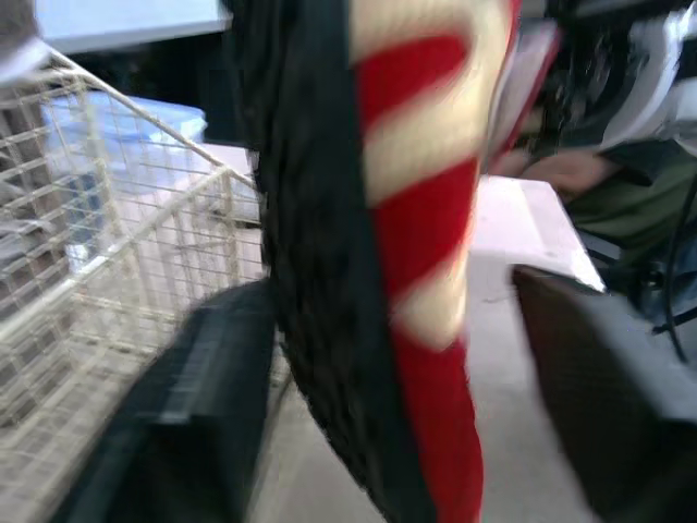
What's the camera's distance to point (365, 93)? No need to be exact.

~6 cm.

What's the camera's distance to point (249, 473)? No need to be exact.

~7 cm.

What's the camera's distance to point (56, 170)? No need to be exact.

~21 cm.

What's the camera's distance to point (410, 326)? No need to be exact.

~7 cm.

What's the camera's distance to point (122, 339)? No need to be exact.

~29 cm.

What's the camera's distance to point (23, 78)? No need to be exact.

~17 cm.

